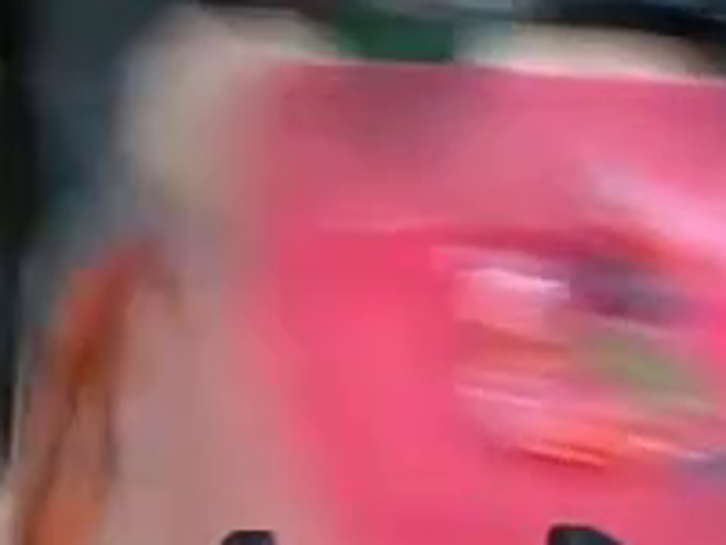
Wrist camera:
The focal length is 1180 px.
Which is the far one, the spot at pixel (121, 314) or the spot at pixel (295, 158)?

The spot at pixel (295, 158), I'd say.

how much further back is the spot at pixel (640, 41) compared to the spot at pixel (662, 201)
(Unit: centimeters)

Around 14 cm, I think.

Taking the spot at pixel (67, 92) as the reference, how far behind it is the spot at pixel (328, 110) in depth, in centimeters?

Roughly 24 cm farther from the camera.

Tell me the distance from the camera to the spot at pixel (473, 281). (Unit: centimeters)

Close to 45 cm.

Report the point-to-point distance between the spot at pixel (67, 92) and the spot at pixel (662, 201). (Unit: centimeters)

Just about 35 cm.

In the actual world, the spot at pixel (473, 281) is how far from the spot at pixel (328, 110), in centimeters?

That's roughly 9 cm.

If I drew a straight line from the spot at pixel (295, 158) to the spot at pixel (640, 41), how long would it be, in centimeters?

Somewhere around 27 cm.

